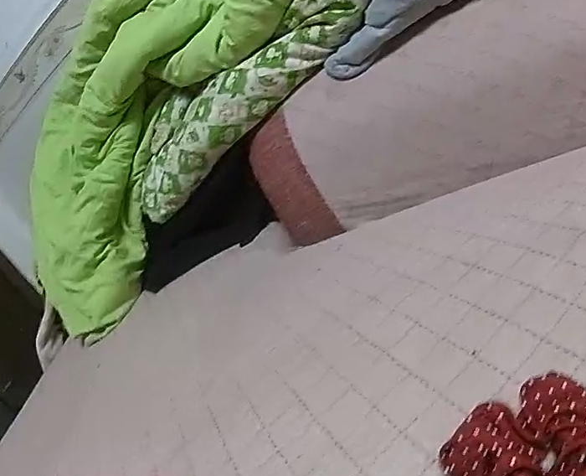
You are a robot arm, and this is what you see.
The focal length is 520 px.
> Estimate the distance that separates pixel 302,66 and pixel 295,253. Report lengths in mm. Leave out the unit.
237
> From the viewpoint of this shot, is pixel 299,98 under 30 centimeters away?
Nope.
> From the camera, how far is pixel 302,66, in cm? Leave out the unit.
61.7
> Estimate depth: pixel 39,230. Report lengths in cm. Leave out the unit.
86.3
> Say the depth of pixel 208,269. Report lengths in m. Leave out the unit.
0.734
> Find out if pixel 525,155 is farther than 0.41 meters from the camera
Yep.
